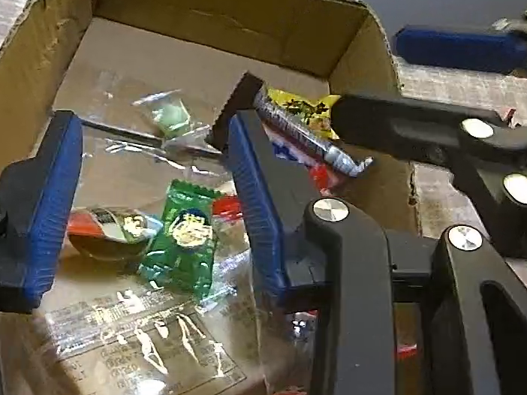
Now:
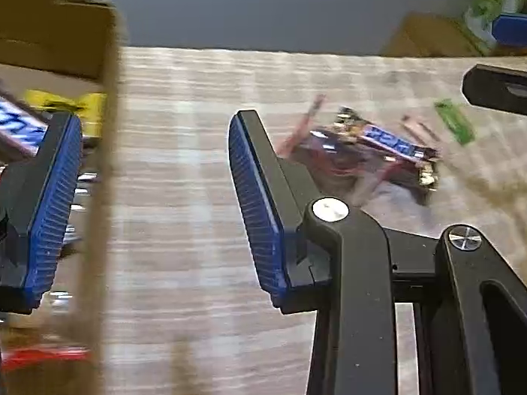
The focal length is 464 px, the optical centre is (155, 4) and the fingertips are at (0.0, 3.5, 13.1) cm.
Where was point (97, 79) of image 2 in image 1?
[327, 79]
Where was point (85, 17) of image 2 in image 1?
[335, 15]
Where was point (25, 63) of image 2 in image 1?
[254, 55]
